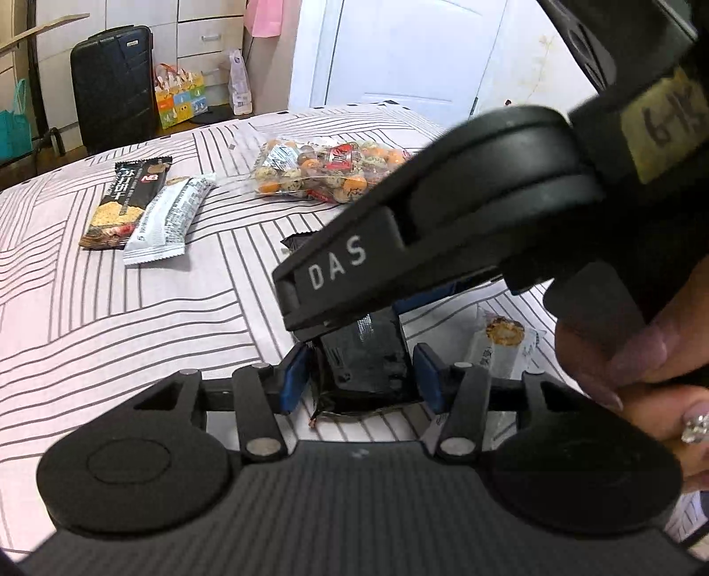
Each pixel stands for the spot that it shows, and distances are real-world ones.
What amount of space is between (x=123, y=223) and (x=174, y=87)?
1.459m

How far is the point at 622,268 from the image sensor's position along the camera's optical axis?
0.053 m

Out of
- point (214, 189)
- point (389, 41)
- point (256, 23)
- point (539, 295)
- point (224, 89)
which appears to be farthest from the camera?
point (224, 89)

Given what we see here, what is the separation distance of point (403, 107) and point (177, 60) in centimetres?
136.6

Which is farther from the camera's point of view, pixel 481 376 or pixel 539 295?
pixel 539 295

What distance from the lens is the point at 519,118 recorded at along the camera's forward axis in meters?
0.048

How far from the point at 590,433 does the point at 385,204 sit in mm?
68

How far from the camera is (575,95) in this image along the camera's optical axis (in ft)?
3.426

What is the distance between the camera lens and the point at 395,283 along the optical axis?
66 mm

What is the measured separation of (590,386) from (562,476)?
35 mm

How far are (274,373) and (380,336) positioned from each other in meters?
0.057

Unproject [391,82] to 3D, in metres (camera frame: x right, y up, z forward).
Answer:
(0.136, 0.799, 1.215)

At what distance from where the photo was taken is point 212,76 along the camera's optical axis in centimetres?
134.3

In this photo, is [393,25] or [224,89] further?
[224,89]

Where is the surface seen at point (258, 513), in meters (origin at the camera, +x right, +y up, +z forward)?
(-0.017, -0.040, 0.042)

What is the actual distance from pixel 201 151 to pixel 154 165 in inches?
2.34

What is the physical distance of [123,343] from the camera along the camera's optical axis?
0.489 ft

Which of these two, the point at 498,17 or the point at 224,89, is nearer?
the point at 498,17

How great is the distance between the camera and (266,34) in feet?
3.252

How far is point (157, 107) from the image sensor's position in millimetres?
1169

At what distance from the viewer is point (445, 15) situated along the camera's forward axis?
1.045 meters

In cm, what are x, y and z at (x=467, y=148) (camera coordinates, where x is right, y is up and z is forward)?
(1.8, 2.1, 5.0)

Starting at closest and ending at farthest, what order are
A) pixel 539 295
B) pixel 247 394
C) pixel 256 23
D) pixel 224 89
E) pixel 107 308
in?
pixel 247 394, pixel 107 308, pixel 539 295, pixel 256 23, pixel 224 89
